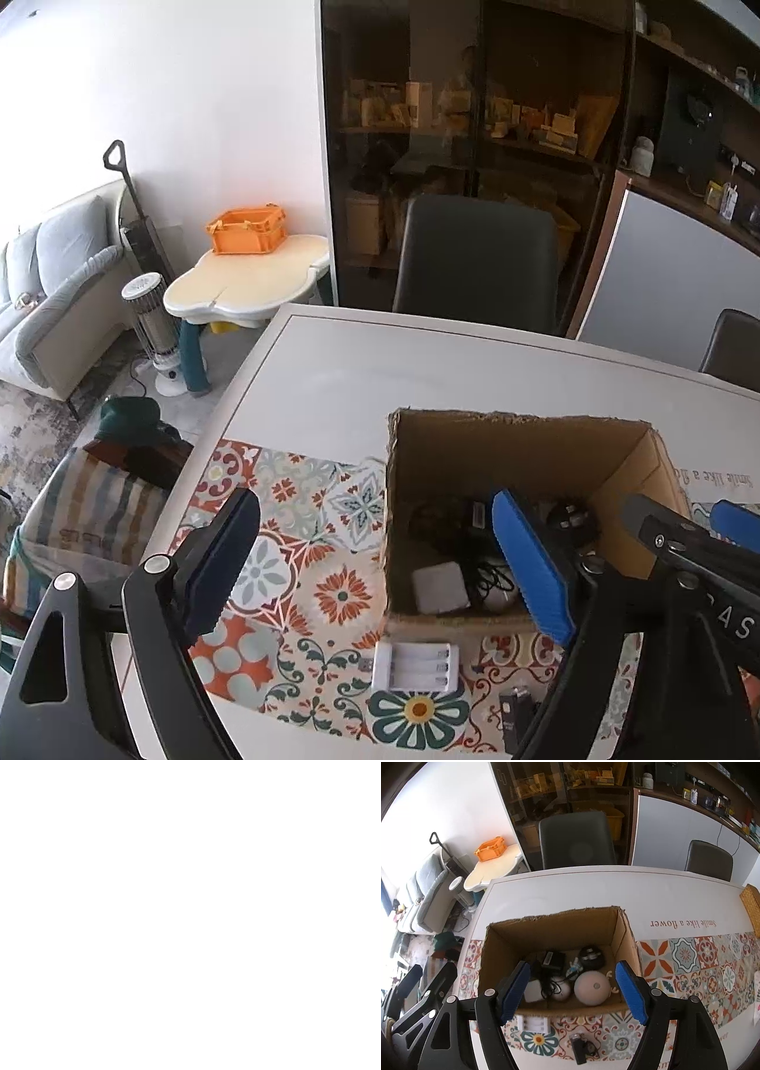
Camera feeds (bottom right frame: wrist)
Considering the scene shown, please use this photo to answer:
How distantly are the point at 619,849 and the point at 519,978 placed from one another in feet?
4.071

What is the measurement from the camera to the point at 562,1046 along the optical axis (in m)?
0.236

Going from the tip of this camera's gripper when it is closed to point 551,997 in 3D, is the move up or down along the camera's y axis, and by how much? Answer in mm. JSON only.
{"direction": "down", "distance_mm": 114}

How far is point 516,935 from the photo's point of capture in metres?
0.265

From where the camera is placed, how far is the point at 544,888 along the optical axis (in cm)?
47.9

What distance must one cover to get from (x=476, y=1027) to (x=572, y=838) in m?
0.892

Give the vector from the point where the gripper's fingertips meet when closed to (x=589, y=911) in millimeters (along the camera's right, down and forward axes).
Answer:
(24, -57, 91)

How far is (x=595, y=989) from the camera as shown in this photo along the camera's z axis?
10.04 inches

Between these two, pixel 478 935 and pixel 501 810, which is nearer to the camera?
pixel 478 935

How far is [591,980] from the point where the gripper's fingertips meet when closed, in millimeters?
156

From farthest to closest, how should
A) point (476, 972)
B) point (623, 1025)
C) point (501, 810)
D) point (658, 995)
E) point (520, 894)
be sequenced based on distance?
point (501, 810) > point (520, 894) > point (476, 972) > point (623, 1025) > point (658, 995)

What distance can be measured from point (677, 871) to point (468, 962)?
841 mm

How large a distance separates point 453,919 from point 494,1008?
219.3cm

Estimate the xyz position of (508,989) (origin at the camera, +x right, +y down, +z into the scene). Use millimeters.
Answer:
(-39, 39, 76)

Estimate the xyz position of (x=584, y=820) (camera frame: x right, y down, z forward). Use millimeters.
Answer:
(61, -546, 618)

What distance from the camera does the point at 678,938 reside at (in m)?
0.323

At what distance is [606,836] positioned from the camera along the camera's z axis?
26.01 inches

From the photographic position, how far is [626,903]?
1.322 ft

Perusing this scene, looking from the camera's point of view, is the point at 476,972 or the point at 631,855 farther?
the point at 631,855

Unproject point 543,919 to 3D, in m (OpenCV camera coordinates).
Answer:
(-0.047, -0.009, 0.228)

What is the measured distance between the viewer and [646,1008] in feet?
0.206

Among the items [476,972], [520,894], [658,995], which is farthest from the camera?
[520,894]

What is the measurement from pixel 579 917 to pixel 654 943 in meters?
0.229

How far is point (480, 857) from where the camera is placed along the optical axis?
1.155 m

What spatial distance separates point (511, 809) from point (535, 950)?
3.300ft

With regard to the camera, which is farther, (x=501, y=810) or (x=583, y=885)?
(x=501, y=810)

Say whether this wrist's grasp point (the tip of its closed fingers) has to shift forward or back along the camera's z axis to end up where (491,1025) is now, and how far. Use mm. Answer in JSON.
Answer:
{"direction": "back", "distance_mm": 80}
